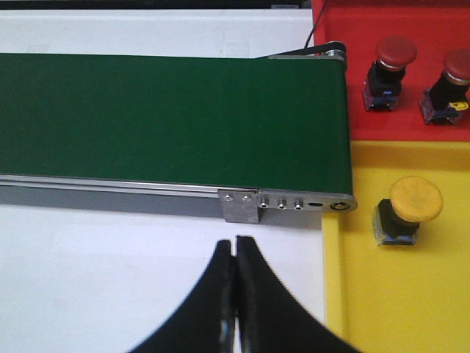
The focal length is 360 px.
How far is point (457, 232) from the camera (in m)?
0.338
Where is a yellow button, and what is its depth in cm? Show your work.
Position in the image: (416, 200)
Edges: (417, 176), (417, 221)
Apparent size = 221 - 176 = 45 px
True size ~ 3.6 cm
Depth = focal length * true size / apparent size = 360 * 3.6 / 45 = 28.8 cm
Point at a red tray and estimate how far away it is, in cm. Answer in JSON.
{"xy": [436, 25], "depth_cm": 47.5}
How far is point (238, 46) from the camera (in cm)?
48.4
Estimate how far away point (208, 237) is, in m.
0.356
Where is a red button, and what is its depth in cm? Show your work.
Position in the image: (397, 51)
Edges: (377, 51), (416, 51)
Apparent size = 416 - 377 = 39 px
True size ~ 3.7 cm
Depth = focal length * true size / apparent size = 360 * 3.7 / 39 = 34.2 cm
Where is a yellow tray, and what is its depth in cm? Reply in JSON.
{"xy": [399, 298], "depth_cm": 31.3}
